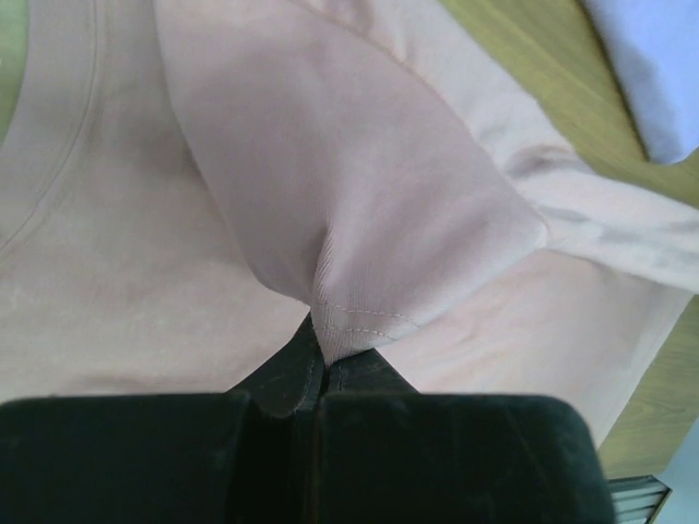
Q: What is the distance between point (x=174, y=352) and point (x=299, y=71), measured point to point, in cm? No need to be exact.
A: 16 cm
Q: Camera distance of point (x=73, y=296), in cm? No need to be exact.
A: 21 cm
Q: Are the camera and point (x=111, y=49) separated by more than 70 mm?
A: yes
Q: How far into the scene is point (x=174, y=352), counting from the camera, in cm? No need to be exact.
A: 24 cm
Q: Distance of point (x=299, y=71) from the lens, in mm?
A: 190 mm
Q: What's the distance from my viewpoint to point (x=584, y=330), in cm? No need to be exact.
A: 42 cm
